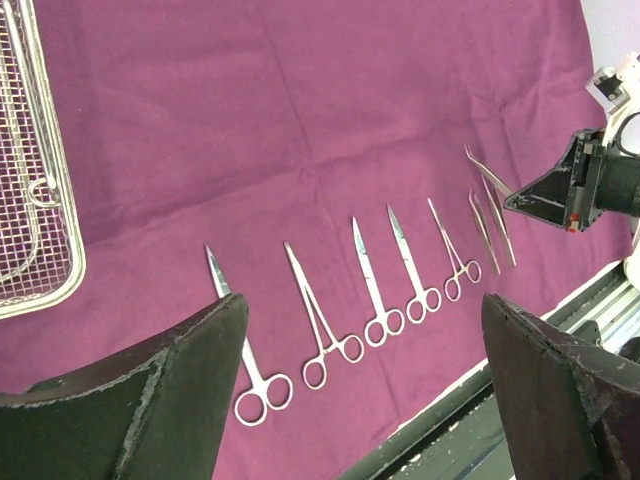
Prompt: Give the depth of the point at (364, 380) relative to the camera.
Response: 43.6 centimetres

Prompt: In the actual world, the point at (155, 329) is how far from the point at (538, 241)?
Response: 49.9 centimetres

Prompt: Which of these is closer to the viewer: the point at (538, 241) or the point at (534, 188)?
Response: the point at (534, 188)

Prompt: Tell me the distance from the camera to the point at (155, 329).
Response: 34.8 centimetres

